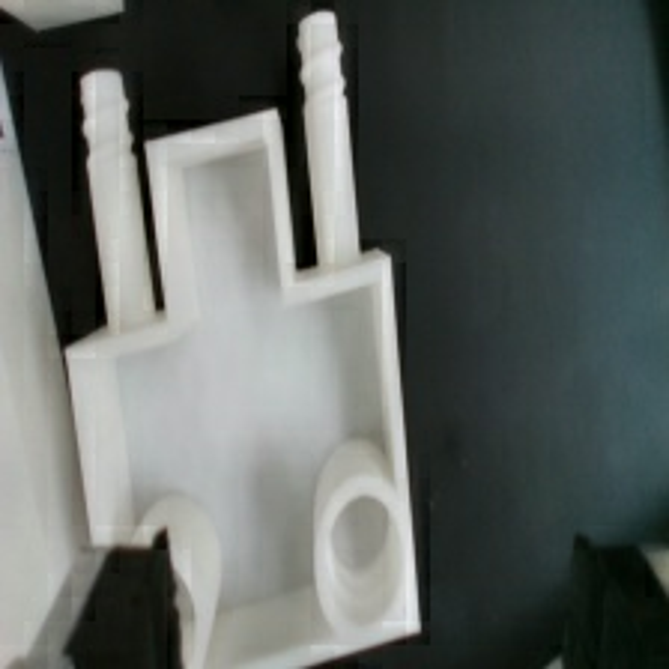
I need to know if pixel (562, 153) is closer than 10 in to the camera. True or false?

True.

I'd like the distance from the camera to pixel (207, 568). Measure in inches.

6.3 in.

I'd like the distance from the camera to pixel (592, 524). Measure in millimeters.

190 mm.

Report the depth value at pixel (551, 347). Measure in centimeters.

18.3 cm.

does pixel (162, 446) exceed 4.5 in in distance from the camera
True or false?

True.

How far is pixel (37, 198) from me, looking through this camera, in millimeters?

166 mm.

